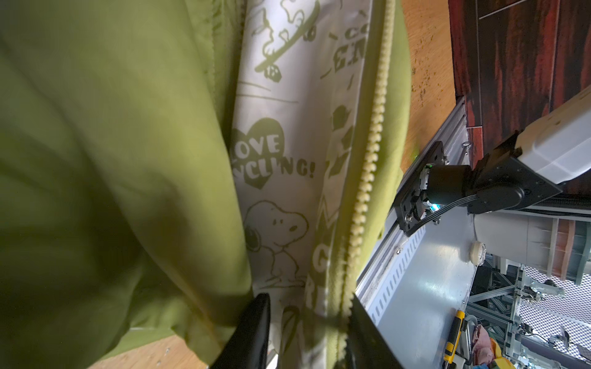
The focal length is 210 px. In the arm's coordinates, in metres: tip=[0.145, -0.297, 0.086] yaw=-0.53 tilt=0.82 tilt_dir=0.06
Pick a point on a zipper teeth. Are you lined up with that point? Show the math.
Zipper teeth: at (345, 306)
Going straight down, the gripper lands at: (303, 307)
Gap right in the picture ≈ 0.001 m
Gap up in the picture ≈ 0.010 m
Picture right, in the arm's axes = (cos(yaw), sin(yaw)) = (cos(-0.53), sin(-0.53)) = (0.863, -0.506)
Picture up, in the arm's axes = (-sin(yaw), cos(yaw)) = (0.506, 0.863)
Move = gap right * picture right + gap up * picture up = 0.001 * (0.863, -0.506) + 0.010 * (0.506, 0.863) = (0.006, 0.008) m
New position = tip + move = (0.145, -0.297) + (0.006, 0.008) = (0.151, -0.289) m
Distance to move = sqrt(0.006^2 + 0.008^2) = 0.010 m
Lined up (within 0.02 m)? 0.010 < 0.02, so yes
